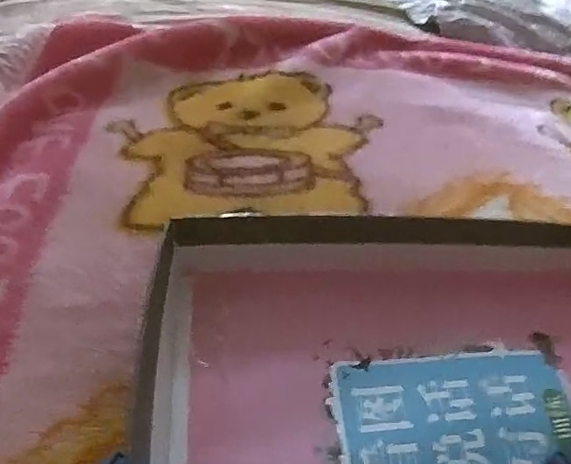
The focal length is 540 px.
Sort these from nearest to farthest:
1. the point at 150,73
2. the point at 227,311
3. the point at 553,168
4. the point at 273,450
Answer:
the point at 273,450 < the point at 227,311 < the point at 553,168 < the point at 150,73

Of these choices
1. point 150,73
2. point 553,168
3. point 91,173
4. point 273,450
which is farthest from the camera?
point 150,73

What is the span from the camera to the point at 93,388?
236 millimetres

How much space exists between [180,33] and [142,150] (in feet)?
0.562

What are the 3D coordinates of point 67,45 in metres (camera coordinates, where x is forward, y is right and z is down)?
(0.476, -0.213, -0.187)

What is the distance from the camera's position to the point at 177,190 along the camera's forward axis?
1.141 ft

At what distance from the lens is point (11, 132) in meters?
0.387

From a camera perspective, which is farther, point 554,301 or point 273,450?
point 554,301

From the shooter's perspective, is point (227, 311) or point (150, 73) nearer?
point (227, 311)

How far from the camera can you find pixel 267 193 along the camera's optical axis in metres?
0.350

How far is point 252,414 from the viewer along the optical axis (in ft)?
0.744

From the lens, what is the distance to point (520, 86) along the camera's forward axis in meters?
0.520

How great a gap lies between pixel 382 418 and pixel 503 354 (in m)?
0.077

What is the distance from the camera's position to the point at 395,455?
21.0cm

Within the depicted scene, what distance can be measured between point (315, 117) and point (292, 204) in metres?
0.118

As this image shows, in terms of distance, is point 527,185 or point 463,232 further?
point 527,185

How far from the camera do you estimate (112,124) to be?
1.351 feet

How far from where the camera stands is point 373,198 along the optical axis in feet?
1.160

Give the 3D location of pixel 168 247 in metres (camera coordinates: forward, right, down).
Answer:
(0.260, -0.057, 0.007)

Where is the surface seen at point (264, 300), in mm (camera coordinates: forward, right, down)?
(277, -11, 35)

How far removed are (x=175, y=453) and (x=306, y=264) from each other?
0.122 metres

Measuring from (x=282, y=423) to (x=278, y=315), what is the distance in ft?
0.203

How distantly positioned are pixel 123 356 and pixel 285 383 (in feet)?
0.265
